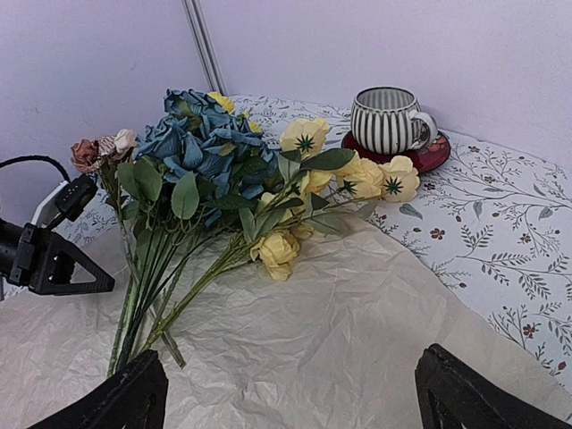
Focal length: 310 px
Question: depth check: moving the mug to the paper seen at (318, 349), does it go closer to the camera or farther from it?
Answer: closer

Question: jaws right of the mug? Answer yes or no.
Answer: no

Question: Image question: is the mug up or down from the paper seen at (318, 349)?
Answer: up

